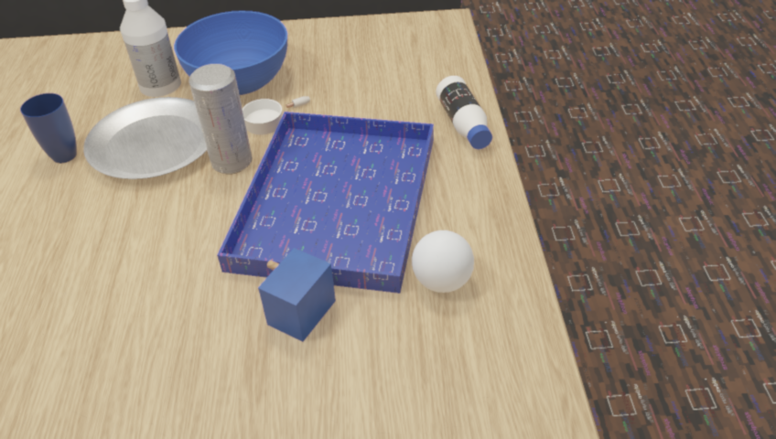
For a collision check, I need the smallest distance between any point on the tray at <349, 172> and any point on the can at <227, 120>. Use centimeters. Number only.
2.4

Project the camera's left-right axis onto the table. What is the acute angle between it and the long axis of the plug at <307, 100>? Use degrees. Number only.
28

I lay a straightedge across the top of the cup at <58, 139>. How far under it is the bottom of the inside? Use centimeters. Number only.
7.9

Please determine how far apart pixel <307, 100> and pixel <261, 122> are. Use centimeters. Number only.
7.4

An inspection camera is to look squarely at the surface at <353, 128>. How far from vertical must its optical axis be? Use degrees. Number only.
89

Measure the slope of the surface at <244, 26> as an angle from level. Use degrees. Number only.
74

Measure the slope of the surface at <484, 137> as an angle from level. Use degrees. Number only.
90

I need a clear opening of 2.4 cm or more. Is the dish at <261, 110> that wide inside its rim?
yes

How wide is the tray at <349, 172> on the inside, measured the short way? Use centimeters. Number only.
19.3

